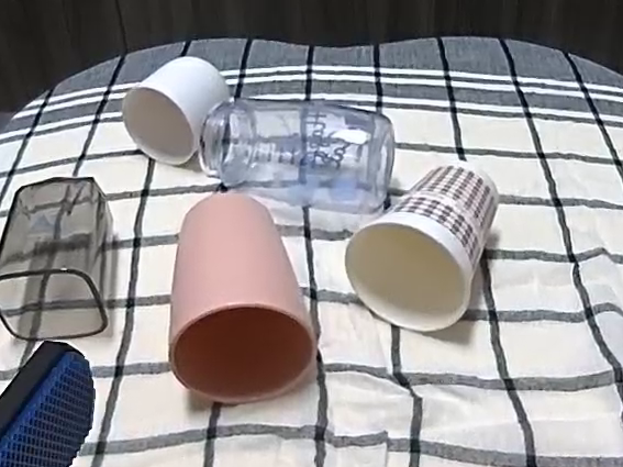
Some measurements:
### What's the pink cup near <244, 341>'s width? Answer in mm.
About 66 millimeters, judging by the image.

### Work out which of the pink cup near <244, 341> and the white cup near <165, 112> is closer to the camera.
The pink cup is the nearer one.

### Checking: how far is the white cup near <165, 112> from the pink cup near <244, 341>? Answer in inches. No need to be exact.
Around 8 inches, point to point.

